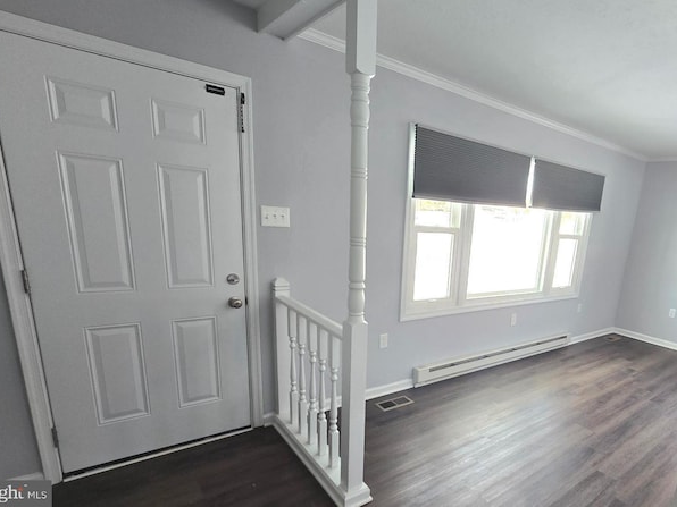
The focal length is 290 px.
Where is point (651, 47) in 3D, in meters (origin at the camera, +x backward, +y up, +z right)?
(-1.73, 1.19, 1.80)

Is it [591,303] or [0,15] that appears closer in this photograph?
[0,15]

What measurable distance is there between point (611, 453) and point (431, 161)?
2.27 metres

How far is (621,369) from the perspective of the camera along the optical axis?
3.18 meters

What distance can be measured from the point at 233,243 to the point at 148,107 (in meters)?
0.79

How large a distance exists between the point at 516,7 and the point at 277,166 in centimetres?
146

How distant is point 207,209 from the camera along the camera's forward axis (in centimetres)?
162

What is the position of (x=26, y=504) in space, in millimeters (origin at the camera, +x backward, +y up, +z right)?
(-1295, -1130, -1405)

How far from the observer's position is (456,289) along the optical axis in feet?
8.99

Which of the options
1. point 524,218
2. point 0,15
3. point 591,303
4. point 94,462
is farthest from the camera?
point 591,303

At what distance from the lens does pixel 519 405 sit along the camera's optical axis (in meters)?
2.37

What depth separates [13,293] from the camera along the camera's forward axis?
49.8 inches

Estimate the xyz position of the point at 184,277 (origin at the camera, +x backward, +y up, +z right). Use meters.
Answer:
(-1.61, -0.13, -0.86)

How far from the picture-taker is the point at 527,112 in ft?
9.30

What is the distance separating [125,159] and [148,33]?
0.61 metres

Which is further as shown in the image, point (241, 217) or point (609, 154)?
point (609, 154)

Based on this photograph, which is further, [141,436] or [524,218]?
[524,218]

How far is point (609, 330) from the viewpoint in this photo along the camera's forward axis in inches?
175

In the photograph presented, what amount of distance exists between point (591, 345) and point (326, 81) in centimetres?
451

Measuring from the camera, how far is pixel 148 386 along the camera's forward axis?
159 cm

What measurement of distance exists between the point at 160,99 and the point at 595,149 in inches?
179

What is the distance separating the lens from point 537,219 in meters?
3.42

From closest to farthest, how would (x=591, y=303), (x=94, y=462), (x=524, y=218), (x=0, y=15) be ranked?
(x=0, y=15), (x=94, y=462), (x=524, y=218), (x=591, y=303)
